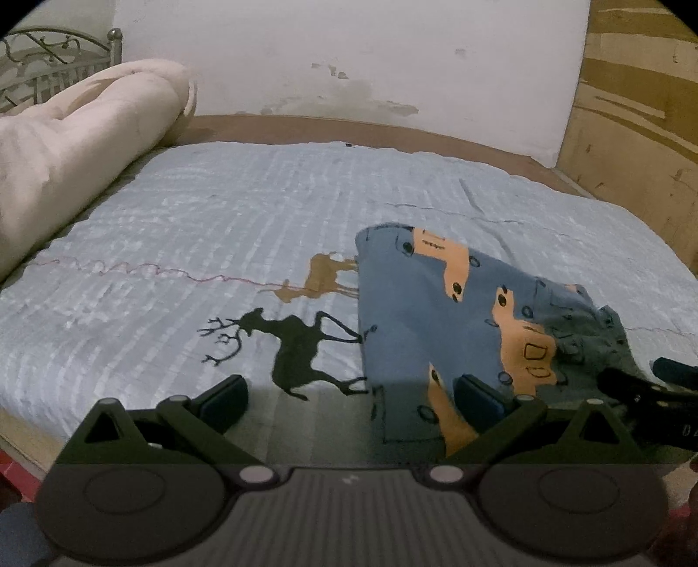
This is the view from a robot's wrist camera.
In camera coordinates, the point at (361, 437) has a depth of 142 mm.
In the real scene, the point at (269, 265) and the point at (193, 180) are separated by 284 mm, point to point.
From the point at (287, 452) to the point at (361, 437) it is 35 mm.
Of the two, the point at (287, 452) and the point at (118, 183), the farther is the point at (118, 183).
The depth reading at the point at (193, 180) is 421 mm.
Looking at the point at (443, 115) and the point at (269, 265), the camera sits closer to the point at (269, 265).
